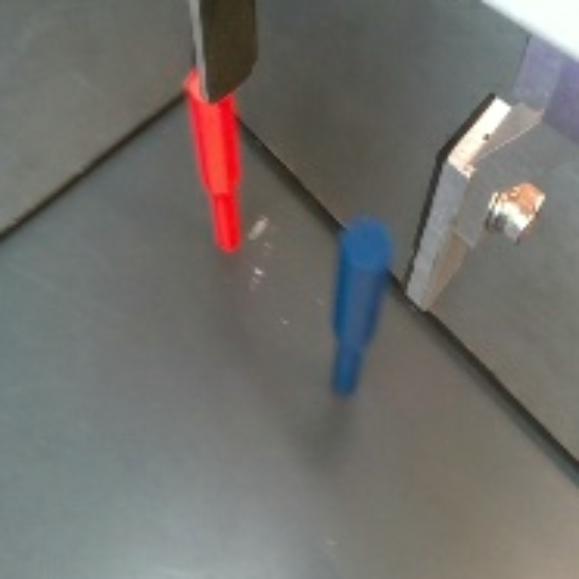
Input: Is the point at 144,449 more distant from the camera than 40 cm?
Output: No
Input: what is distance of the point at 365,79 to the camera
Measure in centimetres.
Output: Approximately 31.6 cm.
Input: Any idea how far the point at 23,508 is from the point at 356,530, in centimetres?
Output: 17.6 cm or so.
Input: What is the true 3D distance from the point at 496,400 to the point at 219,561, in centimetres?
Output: Around 16.8 cm, point to point.
